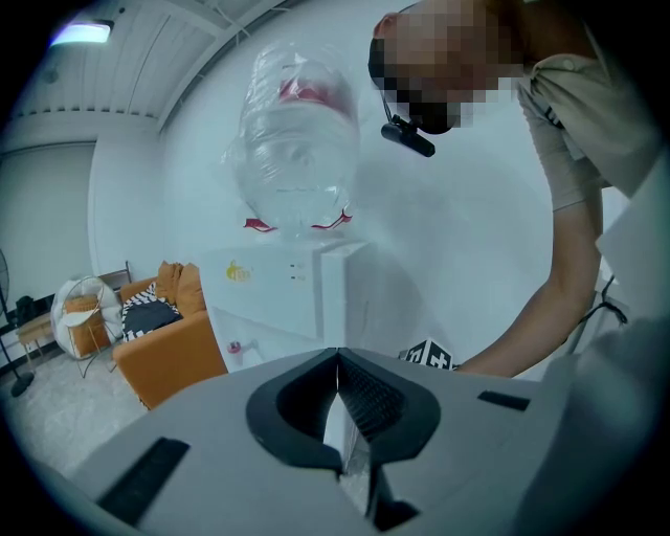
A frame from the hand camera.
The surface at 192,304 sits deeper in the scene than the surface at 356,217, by 21.0 cm.
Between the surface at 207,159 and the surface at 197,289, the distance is 80.4 cm.
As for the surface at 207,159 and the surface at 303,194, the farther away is the surface at 207,159.
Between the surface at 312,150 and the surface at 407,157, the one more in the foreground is the surface at 312,150.
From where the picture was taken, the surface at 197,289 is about 70.0 cm away.
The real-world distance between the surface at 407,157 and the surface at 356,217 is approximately 24.0 cm.
